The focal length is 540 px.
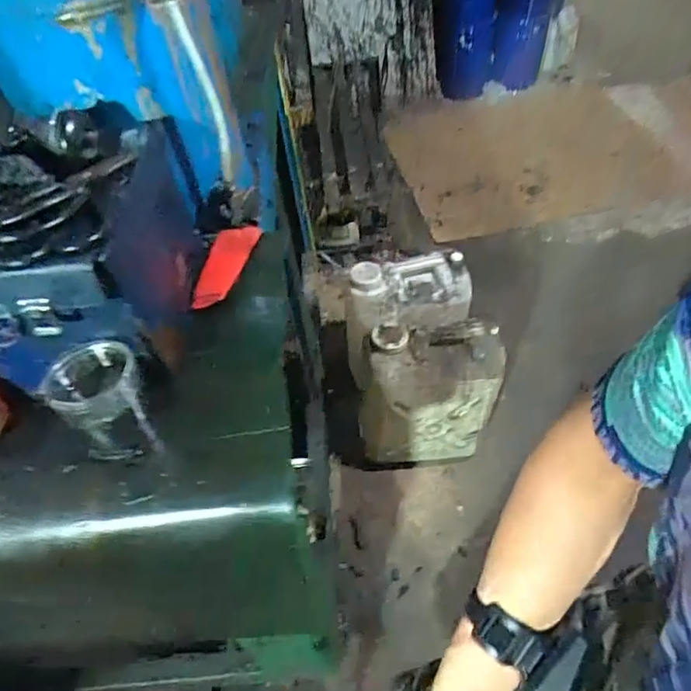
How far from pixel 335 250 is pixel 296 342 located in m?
0.721

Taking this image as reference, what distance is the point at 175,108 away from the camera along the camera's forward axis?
0.667m

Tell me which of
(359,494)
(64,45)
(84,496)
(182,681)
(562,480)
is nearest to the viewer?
(562,480)

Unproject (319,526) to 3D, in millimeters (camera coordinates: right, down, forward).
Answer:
(-62, 429, 1284)

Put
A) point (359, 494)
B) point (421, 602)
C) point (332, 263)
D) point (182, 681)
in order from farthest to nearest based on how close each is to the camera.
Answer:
point (332, 263) > point (359, 494) > point (421, 602) > point (182, 681)

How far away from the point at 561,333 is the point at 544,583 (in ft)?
4.119

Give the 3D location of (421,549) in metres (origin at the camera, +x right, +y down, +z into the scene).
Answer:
(0.192, 0.516, 1.373)

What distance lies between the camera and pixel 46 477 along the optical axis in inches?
20.87

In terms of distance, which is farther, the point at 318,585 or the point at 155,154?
the point at 318,585

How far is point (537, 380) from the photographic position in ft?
5.014

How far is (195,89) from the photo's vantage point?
643 mm

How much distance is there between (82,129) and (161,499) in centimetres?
39.8

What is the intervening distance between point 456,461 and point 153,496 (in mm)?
1134

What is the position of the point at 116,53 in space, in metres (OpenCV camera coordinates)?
(-0.256, -0.326, 0.606)

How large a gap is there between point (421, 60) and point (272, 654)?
96.53 inches

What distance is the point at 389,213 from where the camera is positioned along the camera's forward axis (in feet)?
6.823

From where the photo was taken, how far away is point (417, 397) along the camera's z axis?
4.231ft

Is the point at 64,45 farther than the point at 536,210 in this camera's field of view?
No

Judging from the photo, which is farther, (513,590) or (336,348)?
(336,348)

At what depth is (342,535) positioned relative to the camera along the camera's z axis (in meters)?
1.398

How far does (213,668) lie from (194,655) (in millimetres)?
46

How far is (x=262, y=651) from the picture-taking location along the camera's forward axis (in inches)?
44.02

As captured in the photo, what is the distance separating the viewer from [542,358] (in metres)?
1.531
